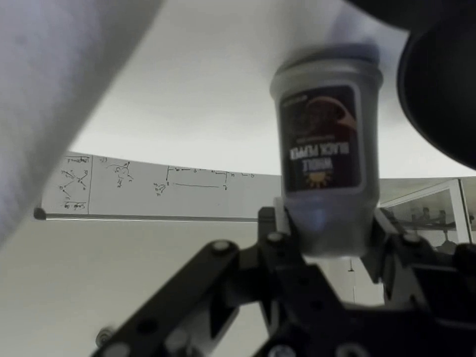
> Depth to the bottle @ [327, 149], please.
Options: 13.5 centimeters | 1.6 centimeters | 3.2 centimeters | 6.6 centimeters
13.5 centimeters
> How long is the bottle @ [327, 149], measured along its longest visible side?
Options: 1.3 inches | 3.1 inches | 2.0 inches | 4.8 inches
3.1 inches
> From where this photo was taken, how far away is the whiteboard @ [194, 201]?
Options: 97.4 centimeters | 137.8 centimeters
137.8 centimeters
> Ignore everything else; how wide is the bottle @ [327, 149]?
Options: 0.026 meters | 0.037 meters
0.037 meters
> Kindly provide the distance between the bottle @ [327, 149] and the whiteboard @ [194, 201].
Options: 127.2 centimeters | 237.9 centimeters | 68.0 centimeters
127.2 centimeters
